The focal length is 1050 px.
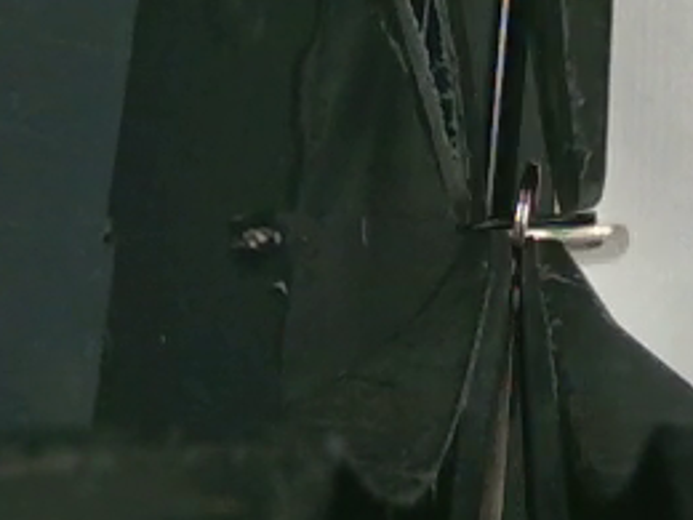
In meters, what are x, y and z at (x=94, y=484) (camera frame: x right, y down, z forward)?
(-0.008, 0.007, 0.035)

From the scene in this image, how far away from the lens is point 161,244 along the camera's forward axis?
0.382m

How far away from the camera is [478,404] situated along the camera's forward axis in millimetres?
94

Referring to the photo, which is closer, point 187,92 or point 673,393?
point 673,393

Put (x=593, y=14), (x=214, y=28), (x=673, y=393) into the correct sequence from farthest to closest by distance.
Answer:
(x=214, y=28)
(x=593, y=14)
(x=673, y=393)

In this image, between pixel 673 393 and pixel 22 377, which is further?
pixel 22 377

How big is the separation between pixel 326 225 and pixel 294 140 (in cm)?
3.2

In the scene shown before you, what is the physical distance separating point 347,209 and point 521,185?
21.5 cm

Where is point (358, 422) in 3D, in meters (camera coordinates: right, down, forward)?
(0.001, 0.013, 0.085)

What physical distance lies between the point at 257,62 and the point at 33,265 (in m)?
0.106

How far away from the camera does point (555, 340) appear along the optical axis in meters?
0.103

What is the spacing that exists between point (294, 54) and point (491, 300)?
0.885ft

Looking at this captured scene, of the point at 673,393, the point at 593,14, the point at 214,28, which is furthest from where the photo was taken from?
the point at 214,28

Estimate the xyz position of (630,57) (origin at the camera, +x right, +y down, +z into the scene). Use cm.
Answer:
(9.4, -6.7, 33.8)

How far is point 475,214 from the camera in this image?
0.141 metres

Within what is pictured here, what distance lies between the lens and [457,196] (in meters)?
0.139

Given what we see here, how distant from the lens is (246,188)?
1.230ft

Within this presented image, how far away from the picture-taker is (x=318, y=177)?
36.7cm

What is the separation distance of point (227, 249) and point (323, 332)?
4.5cm

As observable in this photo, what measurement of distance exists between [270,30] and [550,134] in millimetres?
253

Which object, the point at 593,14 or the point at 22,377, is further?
the point at 22,377

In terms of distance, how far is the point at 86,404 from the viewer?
0.386 m

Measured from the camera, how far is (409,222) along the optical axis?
357mm
